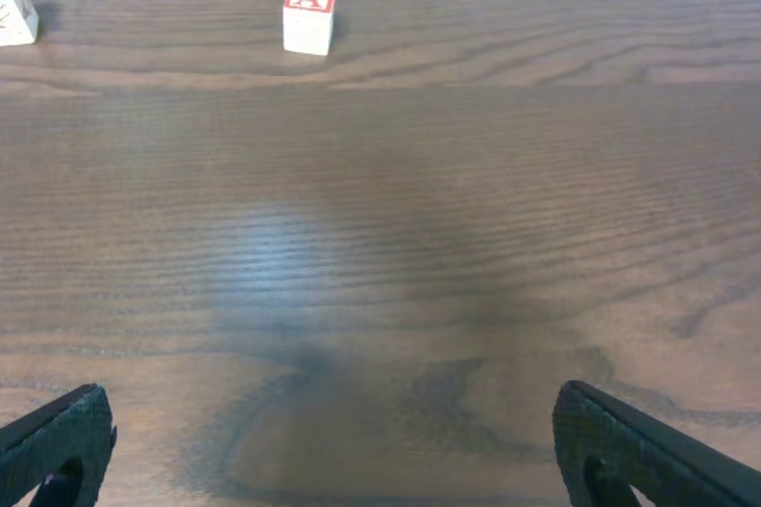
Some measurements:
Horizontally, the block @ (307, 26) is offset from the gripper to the left.
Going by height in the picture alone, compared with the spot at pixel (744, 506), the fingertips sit higher.
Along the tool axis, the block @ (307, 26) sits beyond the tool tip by 0.251 m.
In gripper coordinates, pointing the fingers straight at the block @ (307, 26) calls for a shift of 0.013 m to the left and 0.081 m up.
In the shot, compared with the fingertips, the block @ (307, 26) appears higher.
